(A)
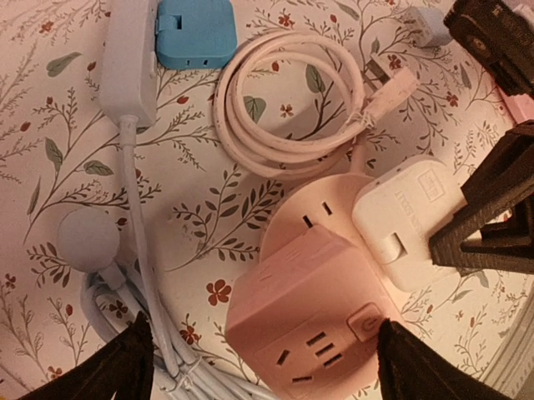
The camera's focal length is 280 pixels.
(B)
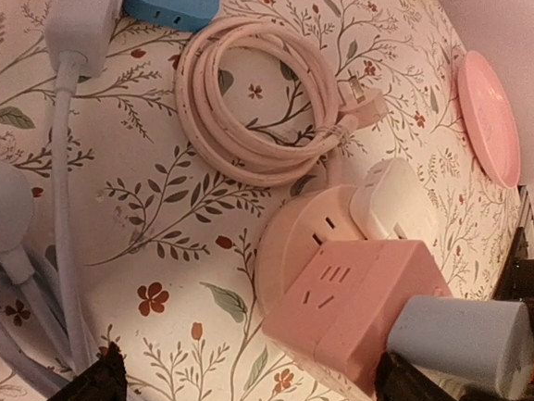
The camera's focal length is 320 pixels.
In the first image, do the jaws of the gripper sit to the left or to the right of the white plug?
right
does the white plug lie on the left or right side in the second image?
left
